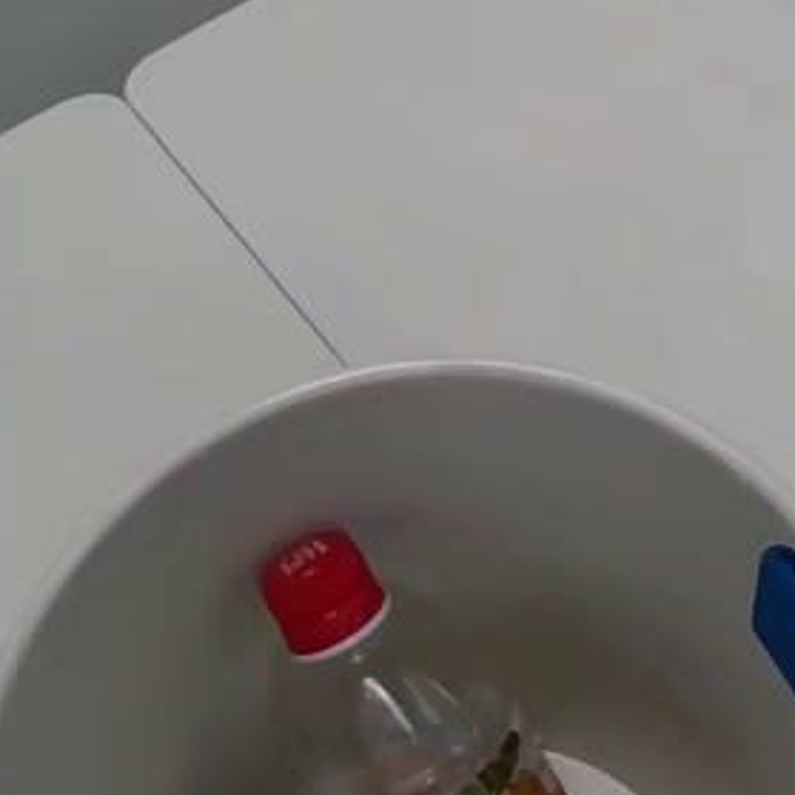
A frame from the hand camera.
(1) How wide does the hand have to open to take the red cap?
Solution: 0.030 meters
